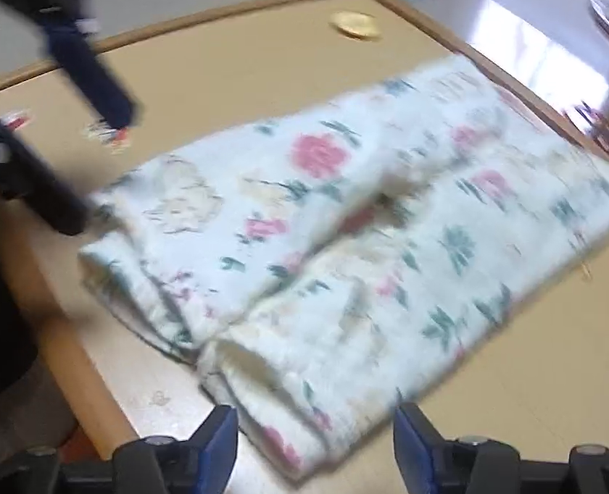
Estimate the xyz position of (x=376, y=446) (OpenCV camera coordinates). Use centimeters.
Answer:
(2.9, 8.1, 20.9)

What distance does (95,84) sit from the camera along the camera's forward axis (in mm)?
208

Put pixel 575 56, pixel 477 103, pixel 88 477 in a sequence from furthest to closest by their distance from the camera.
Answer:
pixel 575 56 → pixel 477 103 → pixel 88 477

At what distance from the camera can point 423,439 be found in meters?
0.103

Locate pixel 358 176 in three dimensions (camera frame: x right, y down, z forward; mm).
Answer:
(27, -36, 270)

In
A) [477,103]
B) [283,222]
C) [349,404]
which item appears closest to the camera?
[349,404]

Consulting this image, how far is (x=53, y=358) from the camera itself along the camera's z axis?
0.205m

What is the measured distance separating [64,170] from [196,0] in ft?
4.165

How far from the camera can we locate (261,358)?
197mm

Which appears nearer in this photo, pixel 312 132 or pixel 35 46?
pixel 312 132

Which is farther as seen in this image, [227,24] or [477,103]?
[227,24]

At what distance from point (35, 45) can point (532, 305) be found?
1278 millimetres

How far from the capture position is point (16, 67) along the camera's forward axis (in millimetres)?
1074

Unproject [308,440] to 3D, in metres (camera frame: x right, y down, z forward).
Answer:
(0.001, 0.072, 0.192)

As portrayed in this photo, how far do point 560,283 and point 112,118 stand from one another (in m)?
0.251

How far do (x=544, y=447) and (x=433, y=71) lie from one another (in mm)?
262

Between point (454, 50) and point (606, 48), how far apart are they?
5.842 ft

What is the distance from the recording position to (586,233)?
0.294 metres

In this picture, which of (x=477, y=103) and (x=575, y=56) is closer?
(x=477, y=103)

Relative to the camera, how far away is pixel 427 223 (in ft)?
0.807

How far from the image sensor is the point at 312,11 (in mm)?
434

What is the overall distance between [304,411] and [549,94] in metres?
1.456

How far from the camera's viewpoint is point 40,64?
33.4 cm
